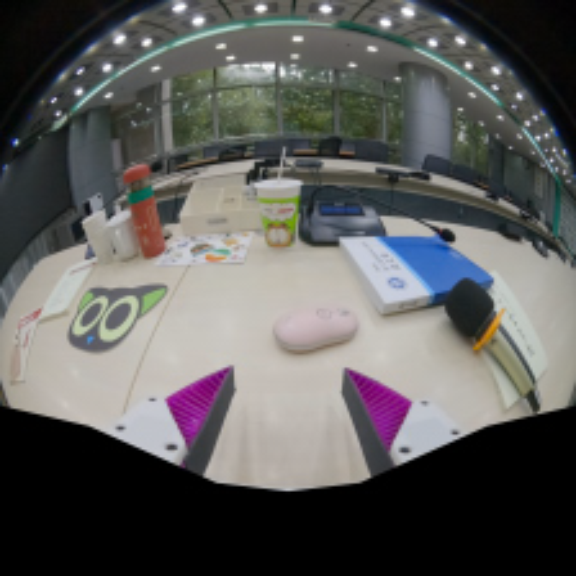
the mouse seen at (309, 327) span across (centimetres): 4.9
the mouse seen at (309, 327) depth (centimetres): 25.2
